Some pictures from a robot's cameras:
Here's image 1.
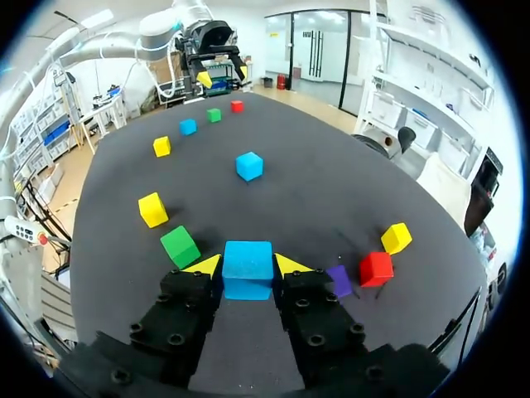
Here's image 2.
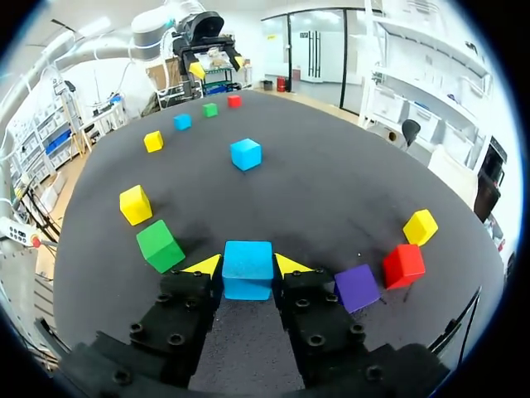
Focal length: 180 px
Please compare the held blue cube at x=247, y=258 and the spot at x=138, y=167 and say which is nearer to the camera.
The held blue cube at x=247, y=258.
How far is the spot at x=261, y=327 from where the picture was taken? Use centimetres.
About 9.9 centimeters.
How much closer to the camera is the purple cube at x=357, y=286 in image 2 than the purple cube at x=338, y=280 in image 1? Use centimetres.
4.4 centimeters.
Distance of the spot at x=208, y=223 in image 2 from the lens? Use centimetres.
About 17.3 centimeters.
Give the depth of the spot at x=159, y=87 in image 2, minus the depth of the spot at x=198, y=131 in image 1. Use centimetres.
246.0 centimeters.
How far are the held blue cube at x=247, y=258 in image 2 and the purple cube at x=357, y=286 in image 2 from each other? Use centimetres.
About 7.7 centimeters.
